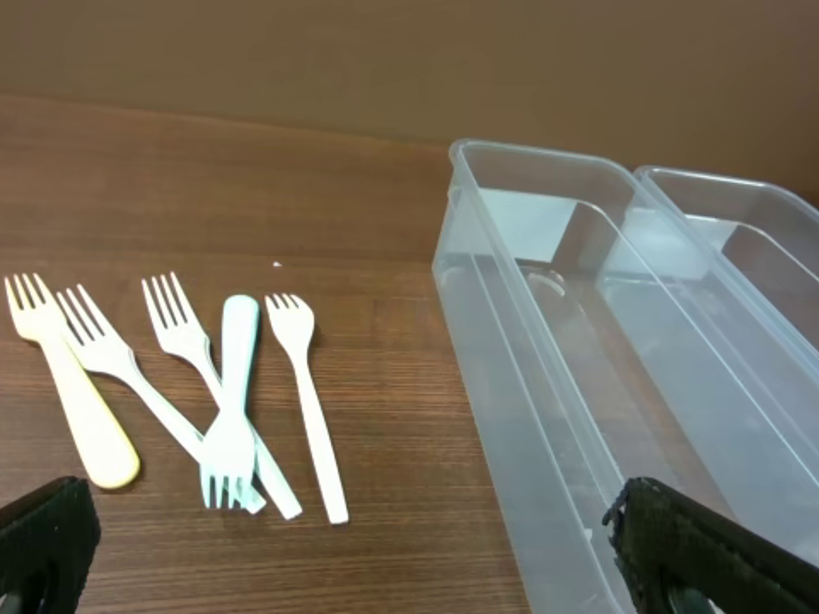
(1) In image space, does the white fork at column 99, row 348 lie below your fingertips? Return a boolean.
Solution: false
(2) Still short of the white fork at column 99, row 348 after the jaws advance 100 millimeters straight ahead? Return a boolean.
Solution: true
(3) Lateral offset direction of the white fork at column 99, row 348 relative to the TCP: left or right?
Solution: left
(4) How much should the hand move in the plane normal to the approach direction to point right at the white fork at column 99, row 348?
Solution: left 145 millimeters; down 83 millimeters
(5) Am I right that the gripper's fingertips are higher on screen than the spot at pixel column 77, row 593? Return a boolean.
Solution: true
